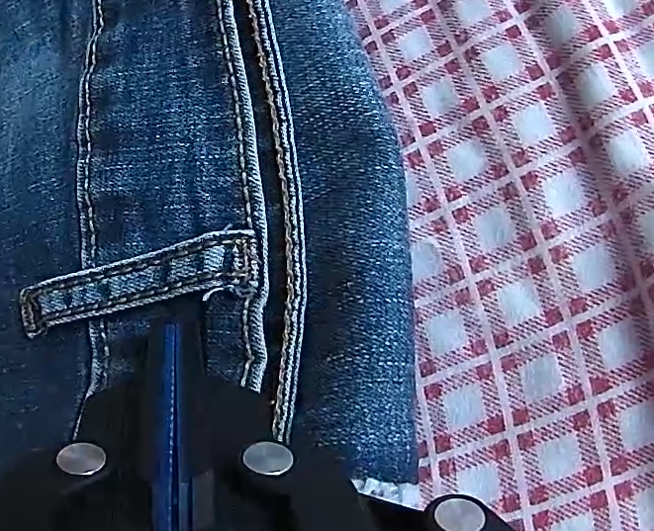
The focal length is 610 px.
(1) Find the distance between the pants at (103, 143) and point (582, 92). I need it in inches. No need to be exact. Format: JSON
Solution: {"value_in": 4}
(2) Find the distance between point (47, 277) and point (316, 62). I need it in inches. No need to be exact. Format: JSON
Solution: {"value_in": 3}
(3) Find the distance between point (160, 274) and point (400, 46). I need it in inches. No need to be exact. Format: JSON
Solution: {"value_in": 3}
(4) I'd like the distance from the camera to point (49, 429). I need it in inches. No need to be exact. Format: JSON
Solution: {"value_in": 5}
(5) What depth would a depth sensor at the camera report for point (177, 303) in inches? No need to be exact. Format: JSON
Solution: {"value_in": 5}
(6) Say which is nearer to the lens: point (582, 92) or point (400, 46). Format: JSON
Solution: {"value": "point (582, 92)"}
